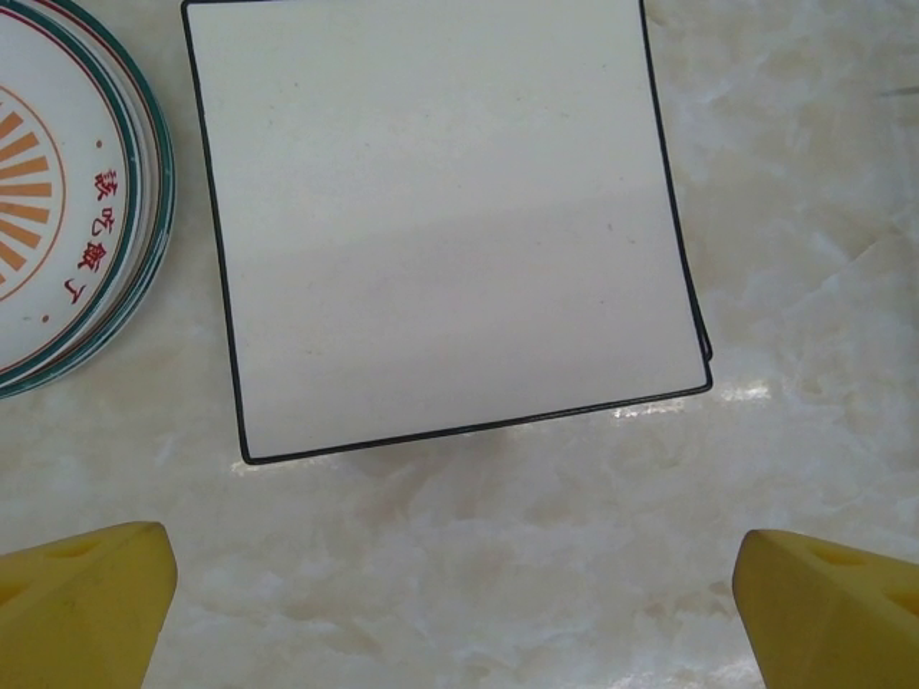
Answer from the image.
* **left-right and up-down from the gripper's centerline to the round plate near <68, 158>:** left by 0.17 m and up by 0.04 m
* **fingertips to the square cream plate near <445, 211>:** left by 0.00 m, up by 0.02 m and forward by 0.18 m
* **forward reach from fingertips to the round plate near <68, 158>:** 0.19 m
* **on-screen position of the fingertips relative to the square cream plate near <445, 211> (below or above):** below
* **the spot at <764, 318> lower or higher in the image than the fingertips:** higher
